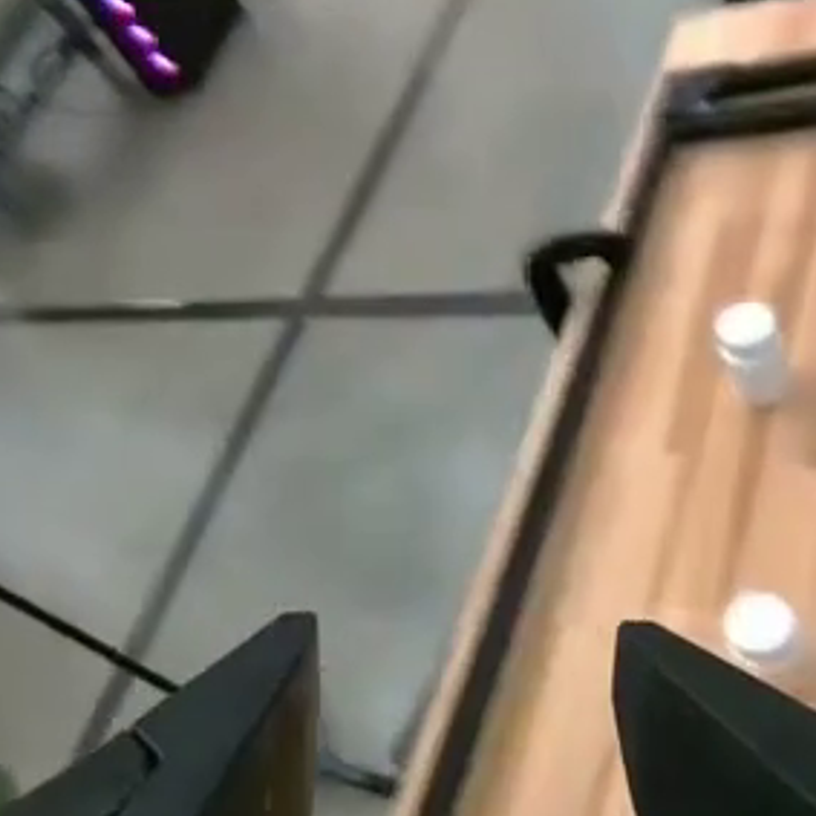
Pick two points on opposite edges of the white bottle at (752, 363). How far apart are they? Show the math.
Physical size ≈ 7.4 cm
Endpoints: (740, 302), (761, 404)
Size in the image = √((761 − 740)² + (404 − 302)²) = 104 px
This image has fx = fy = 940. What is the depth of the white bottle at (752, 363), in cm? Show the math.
Distance = focal length × physical size / size in the image = 940 × 7.4 / 104 = 66.9 cm
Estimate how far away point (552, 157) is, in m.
2.285
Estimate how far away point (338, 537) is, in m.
1.966
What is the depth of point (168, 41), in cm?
335.3
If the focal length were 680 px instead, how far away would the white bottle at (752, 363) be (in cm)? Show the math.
Distance = focal length × physical size / size in the image = 680 × 7.4 / 104 = 48.4 cm
